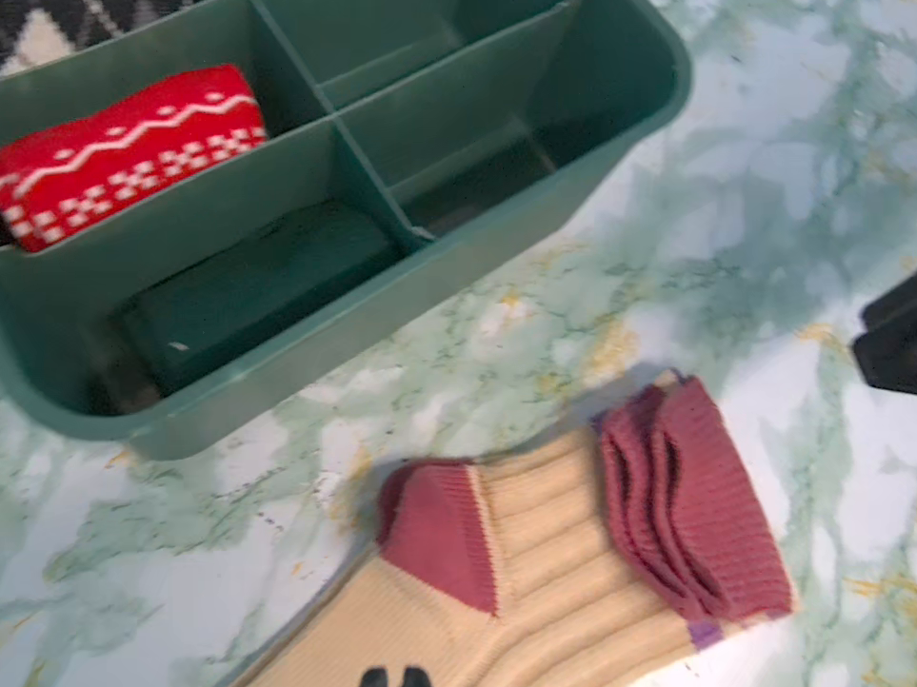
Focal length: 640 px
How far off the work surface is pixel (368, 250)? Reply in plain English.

Its height is 61 mm.

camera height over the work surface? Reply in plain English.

It's 243 mm up.

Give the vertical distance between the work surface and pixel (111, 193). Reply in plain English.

Its height is 55 mm.

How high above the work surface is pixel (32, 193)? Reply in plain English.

Its height is 61 mm.

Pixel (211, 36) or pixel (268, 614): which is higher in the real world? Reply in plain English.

Pixel (211, 36) is higher.

